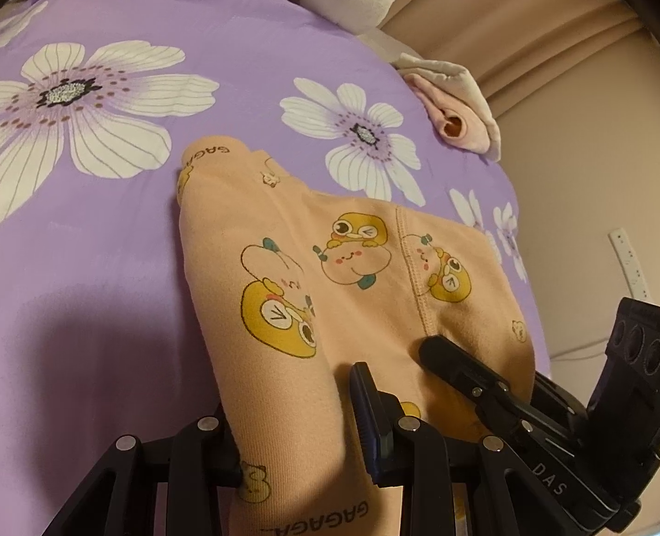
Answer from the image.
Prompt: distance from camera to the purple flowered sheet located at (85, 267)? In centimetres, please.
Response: 9.4 centimetres

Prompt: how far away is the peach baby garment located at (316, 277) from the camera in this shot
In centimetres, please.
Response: 14.3 centimetres

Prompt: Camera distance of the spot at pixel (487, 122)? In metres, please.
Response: 0.523 metres

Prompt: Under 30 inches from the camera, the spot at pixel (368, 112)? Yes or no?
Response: Yes

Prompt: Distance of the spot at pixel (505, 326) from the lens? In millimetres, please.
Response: 135 millimetres

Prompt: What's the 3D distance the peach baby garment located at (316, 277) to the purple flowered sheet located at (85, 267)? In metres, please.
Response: 0.114 metres

